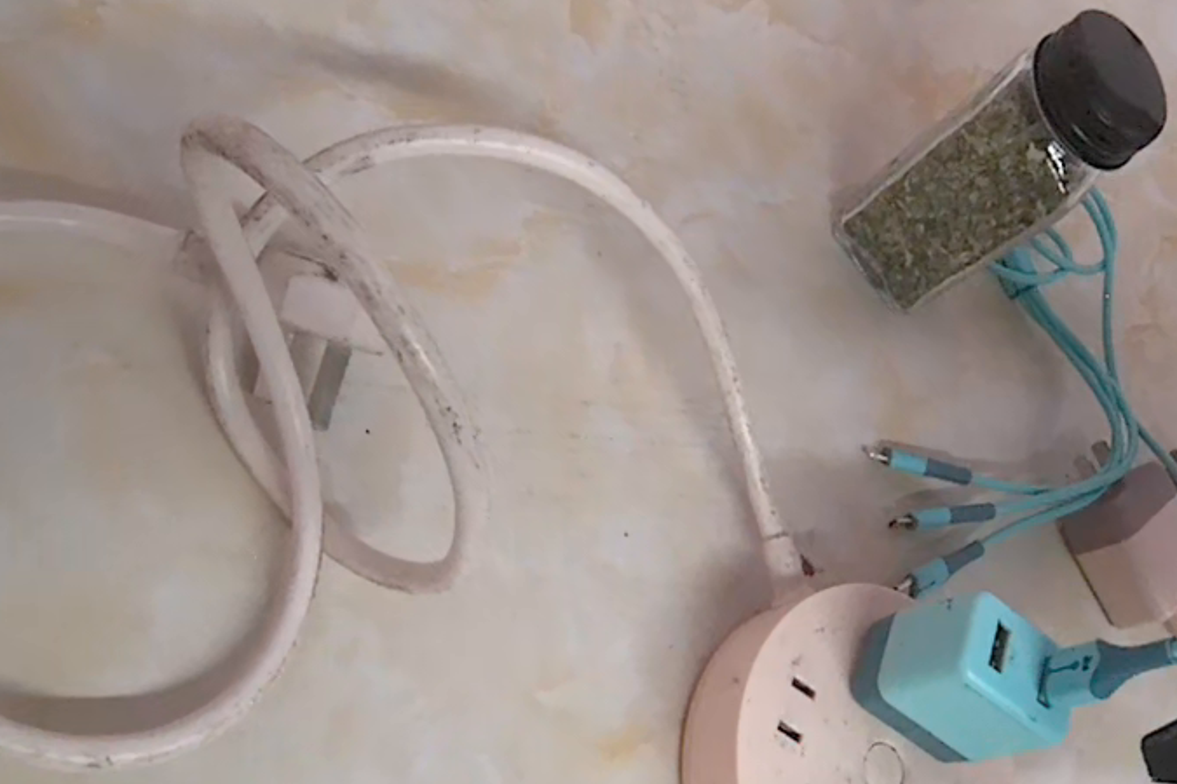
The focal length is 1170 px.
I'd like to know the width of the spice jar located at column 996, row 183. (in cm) Looks like 4.3 cm.
